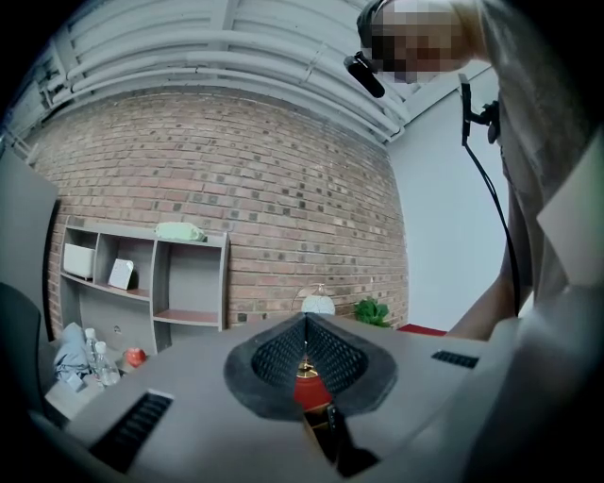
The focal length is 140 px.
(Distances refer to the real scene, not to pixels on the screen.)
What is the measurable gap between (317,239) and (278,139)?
701 mm

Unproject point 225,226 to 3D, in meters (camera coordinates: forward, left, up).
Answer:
(0.608, 0.353, 0.071)

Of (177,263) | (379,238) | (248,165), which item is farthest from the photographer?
(379,238)

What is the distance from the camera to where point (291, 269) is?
0.699m

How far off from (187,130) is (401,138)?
6.549ft

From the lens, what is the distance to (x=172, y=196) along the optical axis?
1.714 feet

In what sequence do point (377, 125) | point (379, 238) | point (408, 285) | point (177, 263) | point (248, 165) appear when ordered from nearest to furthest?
point (177, 263)
point (248, 165)
point (379, 238)
point (408, 285)
point (377, 125)

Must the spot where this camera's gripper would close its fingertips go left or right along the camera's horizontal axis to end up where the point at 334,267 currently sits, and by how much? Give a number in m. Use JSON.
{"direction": "right", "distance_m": 0.180}

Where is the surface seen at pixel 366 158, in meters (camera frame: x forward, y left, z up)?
(1.149, -0.601, 0.777)

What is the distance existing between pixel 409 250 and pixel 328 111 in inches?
58.87

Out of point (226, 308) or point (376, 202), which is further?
point (376, 202)

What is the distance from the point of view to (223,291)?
18.81 inches

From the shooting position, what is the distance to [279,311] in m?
0.639

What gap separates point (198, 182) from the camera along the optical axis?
0.584 metres

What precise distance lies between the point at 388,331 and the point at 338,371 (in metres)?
0.036

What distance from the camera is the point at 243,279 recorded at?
60.3 cm

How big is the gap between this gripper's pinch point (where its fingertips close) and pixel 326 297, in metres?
0.458

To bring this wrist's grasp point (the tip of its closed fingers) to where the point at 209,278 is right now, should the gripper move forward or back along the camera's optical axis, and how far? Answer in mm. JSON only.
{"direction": "forward", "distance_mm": 426}

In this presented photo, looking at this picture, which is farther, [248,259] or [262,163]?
[262,163]

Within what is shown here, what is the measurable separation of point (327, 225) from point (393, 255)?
0.658 meters

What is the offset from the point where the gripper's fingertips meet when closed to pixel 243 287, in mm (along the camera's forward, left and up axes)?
(486, 271, -149)

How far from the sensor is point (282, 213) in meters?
0.731

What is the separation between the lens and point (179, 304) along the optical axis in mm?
463

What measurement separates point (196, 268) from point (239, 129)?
838 mm

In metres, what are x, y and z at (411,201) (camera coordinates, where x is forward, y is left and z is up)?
(1.147, -1.059, 0.395)

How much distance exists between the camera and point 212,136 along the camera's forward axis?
0.639 metres

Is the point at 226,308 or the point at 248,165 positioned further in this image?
the point at 248,165
